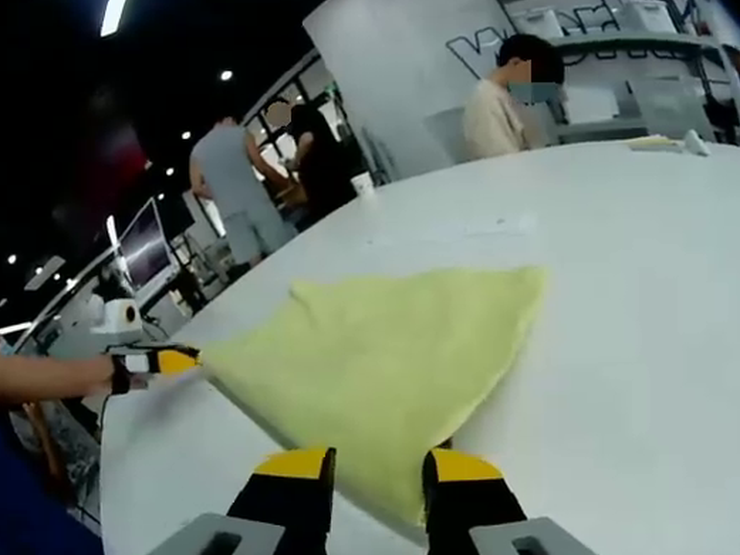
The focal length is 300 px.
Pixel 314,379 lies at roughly 223 mm from the camera.
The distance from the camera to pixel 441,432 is 132 mm.
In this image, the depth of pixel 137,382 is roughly 310 mm.
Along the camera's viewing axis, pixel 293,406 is 204 mm out.
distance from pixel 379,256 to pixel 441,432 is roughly 340 mm
